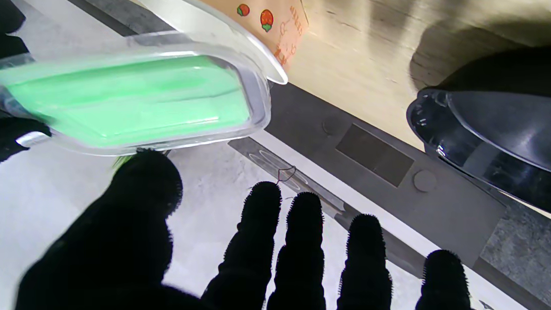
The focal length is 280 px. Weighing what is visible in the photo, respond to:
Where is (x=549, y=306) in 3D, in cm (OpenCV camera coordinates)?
(43.4, 24.1, 42.9)

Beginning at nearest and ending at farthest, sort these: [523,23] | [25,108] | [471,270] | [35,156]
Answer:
[523,23], [25,108], [471,270], [35,156]

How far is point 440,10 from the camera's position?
5.61 inches

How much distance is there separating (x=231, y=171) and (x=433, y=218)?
36.4cm

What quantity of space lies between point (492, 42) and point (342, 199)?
372 mm

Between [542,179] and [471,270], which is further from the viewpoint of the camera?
[471,270]

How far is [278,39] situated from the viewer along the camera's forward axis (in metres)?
0.20

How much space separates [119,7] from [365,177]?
0.66m

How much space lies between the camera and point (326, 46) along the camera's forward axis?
0.25 m

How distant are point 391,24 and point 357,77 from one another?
102mm

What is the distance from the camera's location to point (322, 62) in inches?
11.20

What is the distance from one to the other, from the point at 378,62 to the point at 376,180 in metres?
0.30

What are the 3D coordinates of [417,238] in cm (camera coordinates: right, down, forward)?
(23.8, 14.2, 46.5)

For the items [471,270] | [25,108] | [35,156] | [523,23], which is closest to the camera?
[523,23]

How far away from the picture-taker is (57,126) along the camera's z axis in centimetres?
18.6

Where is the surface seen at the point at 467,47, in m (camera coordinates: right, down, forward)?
(0.106, -0.059, 0.156)

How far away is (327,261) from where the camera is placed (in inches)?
18.63

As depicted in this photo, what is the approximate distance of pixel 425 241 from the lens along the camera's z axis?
18.23 inches

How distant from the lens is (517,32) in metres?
0.13

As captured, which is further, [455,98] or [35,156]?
[35,156]

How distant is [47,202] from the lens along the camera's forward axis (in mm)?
596

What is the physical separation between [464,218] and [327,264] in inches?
9.40
